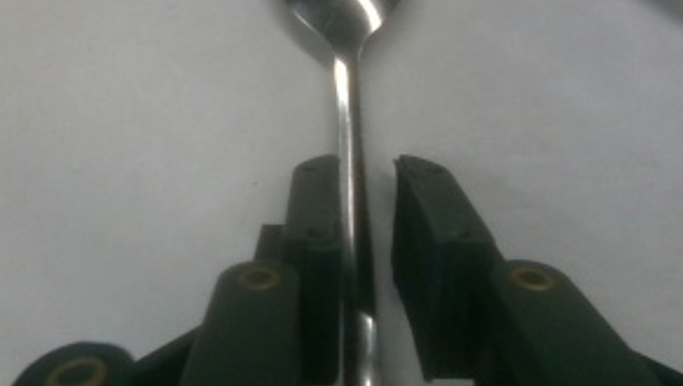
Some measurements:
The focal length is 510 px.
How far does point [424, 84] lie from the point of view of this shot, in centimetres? 11.9 centimetres
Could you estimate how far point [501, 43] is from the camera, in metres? 0.120 metres
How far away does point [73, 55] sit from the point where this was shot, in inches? 4.7 inches
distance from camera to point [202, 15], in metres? 0.121 metres
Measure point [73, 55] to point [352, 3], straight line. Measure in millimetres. 71 millimetres
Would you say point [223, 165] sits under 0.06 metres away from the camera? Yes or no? no
